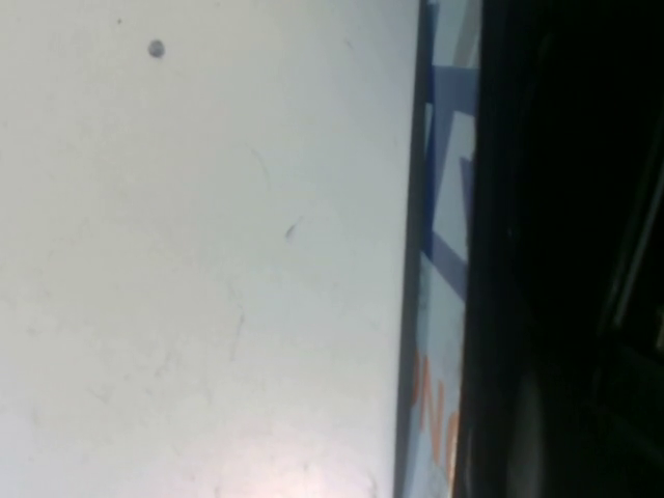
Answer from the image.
- farther from viewpoint pixel (291, 436) vs pixel (195, 82): pixel (291, 436)
- pixel (75, 232) depth from viewpoint: 0.137 m
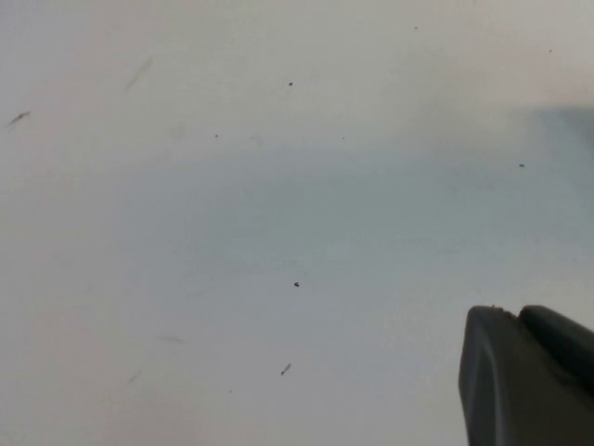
- farther from viewpoint the bare white table @ (233, 205) vs pixel (187, 376): the bare white table @ (233, 205)
- pixel (360, 366) depth from viewpoint: 0.275 m
